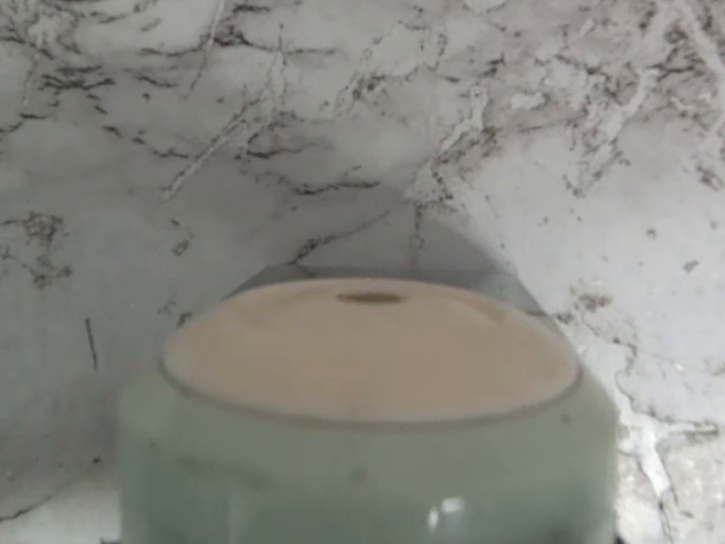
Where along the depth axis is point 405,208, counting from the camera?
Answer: about 14.7 cm
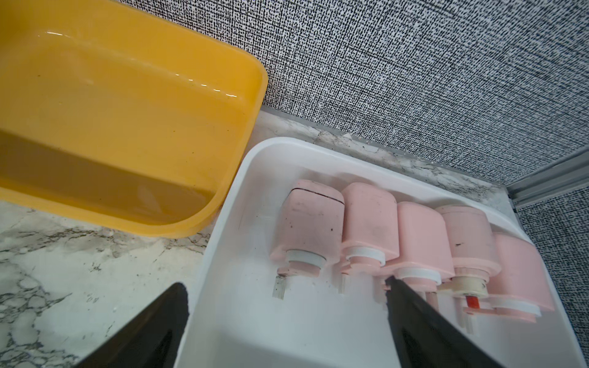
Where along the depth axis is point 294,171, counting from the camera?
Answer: about 25.4 cm
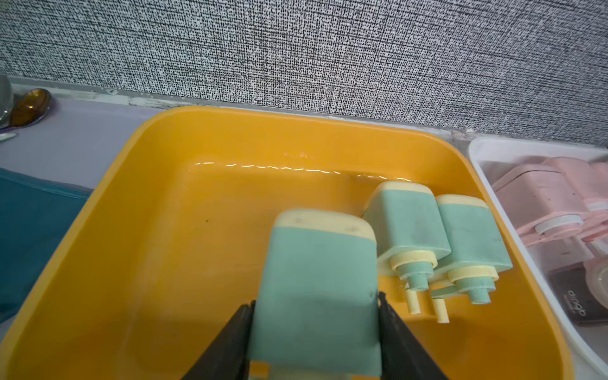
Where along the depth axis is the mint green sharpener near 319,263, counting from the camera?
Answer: about 8.5 cm
